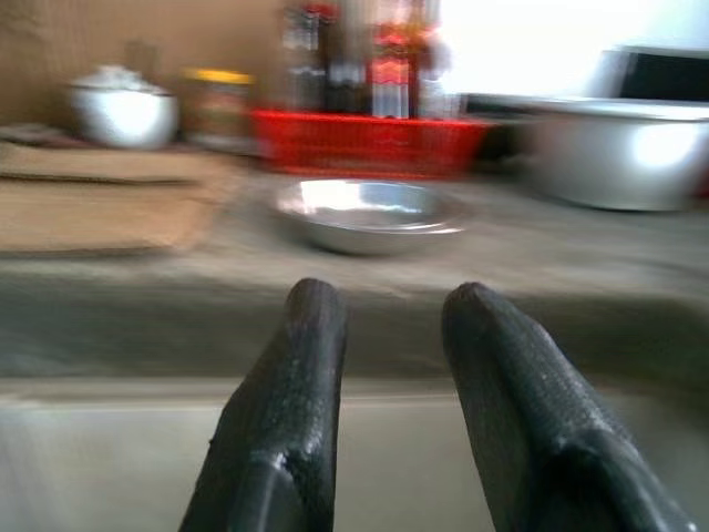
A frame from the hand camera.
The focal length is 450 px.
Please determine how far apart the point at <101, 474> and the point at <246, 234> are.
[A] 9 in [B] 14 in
[A]
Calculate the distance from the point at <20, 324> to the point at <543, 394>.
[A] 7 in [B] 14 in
[B]
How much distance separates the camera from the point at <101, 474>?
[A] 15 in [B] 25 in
[A]
